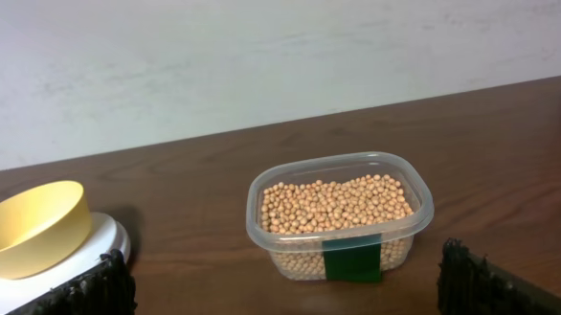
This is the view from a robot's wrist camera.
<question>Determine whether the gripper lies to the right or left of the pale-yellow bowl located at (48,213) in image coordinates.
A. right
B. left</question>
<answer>A</answer>
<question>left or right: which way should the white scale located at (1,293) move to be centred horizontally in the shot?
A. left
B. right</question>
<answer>B</answer>
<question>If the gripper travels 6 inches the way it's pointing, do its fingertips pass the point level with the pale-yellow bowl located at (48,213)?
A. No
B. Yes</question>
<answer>A</answer>
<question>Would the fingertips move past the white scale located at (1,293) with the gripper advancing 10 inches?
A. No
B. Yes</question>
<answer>B</answer>
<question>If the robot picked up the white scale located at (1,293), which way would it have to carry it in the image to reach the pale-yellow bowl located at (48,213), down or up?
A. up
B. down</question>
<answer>A</answer>
